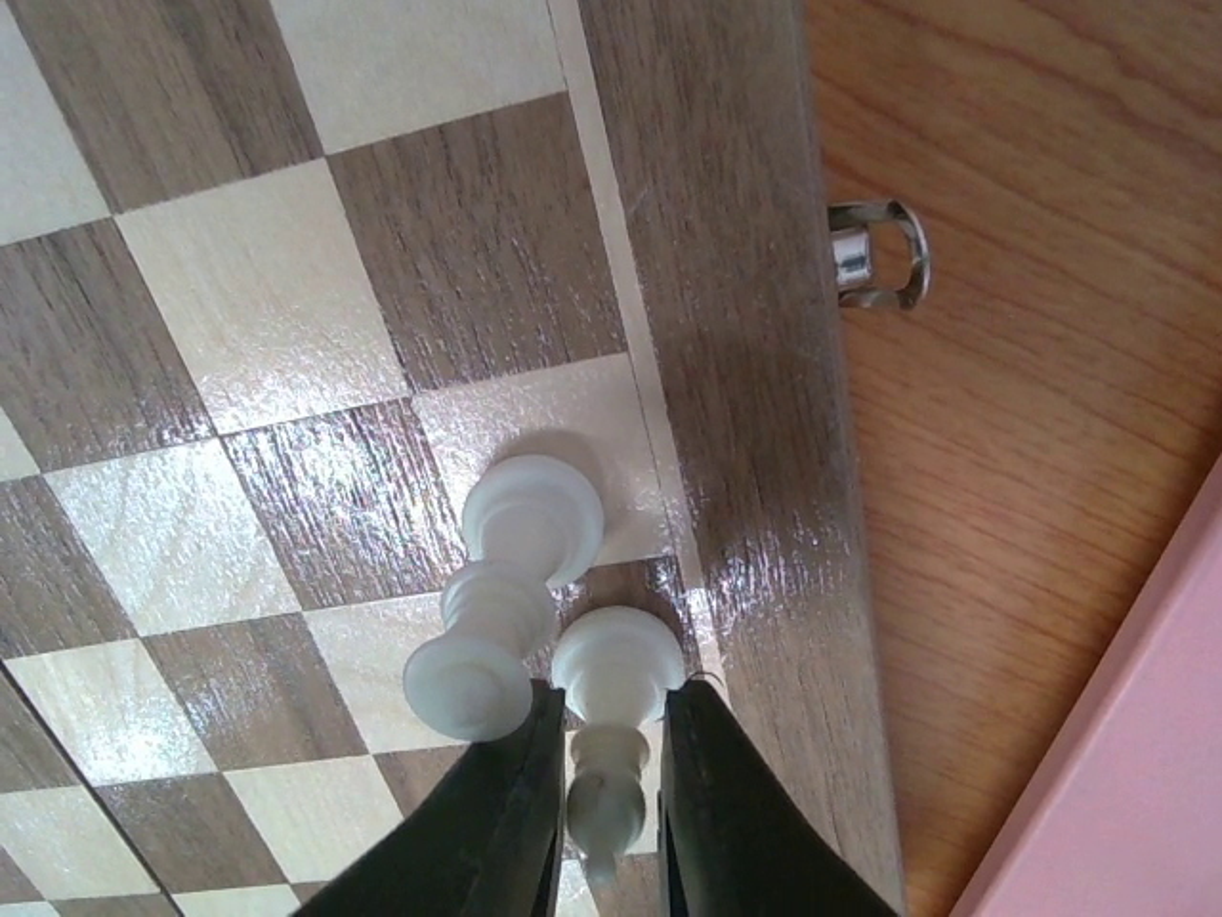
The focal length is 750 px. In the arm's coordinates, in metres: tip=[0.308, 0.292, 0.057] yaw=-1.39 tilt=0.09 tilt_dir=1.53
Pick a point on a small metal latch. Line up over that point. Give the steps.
Small metal latch: pixel (850, 220)
Spot straight below the gripper: (620, 722)
Error right in the picture: about 0.027 m
Error up in the picture: about 0.058 m
Picture right, in the arm's axes = (cos(yaw), sin(yaw)) = (cos(-1.39), sin(-1.39)) = (0.180, -0.984)
Picture up, in the arm's axes = (-sin(yaw), cos(yaw)) = (0.984, 0.180)
Move = error right * picture right + error up * picture up = 0.027 * (0.180, -0.984) + 0.058 * (0.984, 0.180) = (0.062, -0.016) m
Goal = tip + move = (0.308, 0.292) + (0.062, -0.016) = (0.370, 0.276) m
Distance to move = sqrt(0.062^2 + (-0.016)^2) = 0.064 m
Lined up to begin with (within 0.02 m)? 0.064 >= 0.02, so no
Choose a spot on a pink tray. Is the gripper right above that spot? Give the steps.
Pink tray: pixel (1114, 830)
Spot straight below the gripper: (620, 722)
Error right in the picture: about 0.097 m
Error up in the picture: about -0.060 m
Picture right, in the arm's axes = (cos(yaw), sin(yaw)) = (cos(-1.39), sin(-1.39)) = (0.180, -0.984)
Picture up, in the arm's axes = (-sin(yaw), cos(yaw)) = (0.984, 0.180)
Move = error right * picture right + error up * picture up = 0.097 * (0.180, -0.984) + (-0.060) * (0.984, 0.180) = (-0.042, -0.106) m
Goal = tip + move = (0.308, 0.292) + (-0.042, -0.106) = (0.266, 0.186) m
Distance to move = sqrt((-0.042)^2 + (-0.106)^2) = 0.114 m
Lined up (within 0.02 m)? 0.114 >= 0.02, so no
